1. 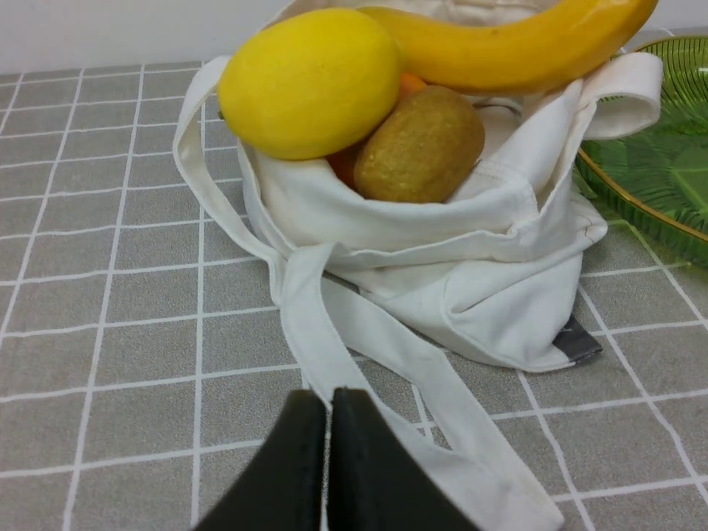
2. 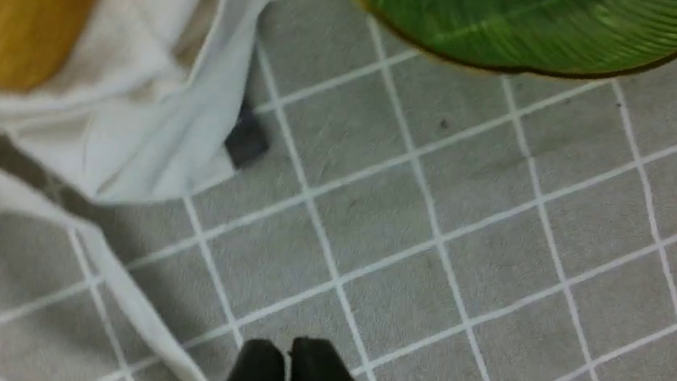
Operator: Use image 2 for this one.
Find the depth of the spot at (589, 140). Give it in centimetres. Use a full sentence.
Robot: Relative to the camera, the spot at (589, 140) sits at a depth of 32.8 centimetres.
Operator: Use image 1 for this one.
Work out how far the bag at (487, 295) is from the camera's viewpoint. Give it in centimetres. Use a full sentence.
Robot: From the lens, the bag at (487, 295) is about 28.2 centimetres away.
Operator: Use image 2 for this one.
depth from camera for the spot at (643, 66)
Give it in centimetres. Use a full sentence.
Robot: The distance between the lens and the spot at (643, 66) is 29.4 centimetres.
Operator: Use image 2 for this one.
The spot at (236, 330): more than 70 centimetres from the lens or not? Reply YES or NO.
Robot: NO
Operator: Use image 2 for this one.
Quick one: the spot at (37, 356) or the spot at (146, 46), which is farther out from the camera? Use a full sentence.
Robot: Between the spot at (146, 46) and the spot at (37, 356), the object deeper in the scene is the spot at (37, 356).
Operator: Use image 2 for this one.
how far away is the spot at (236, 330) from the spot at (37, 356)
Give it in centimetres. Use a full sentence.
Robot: The spot at (236, 330) lies at a distance from the spot at (37, 356) of about 7.9 centimetres.
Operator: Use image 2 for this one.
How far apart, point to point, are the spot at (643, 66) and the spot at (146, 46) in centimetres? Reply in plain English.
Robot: Straight-line distance, the spot at (643, 66) to the spot at (146, 46): 18.9 centimetres.
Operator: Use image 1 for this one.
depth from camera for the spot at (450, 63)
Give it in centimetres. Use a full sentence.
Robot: The distance from the camera to the spot at (450, 63) is 32.9 centimetres.
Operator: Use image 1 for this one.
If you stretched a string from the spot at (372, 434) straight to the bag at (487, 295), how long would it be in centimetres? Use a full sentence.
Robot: The estimated distance from the bag at (487, 295) to the spot at (372, 434) is 19.4 centimetres.
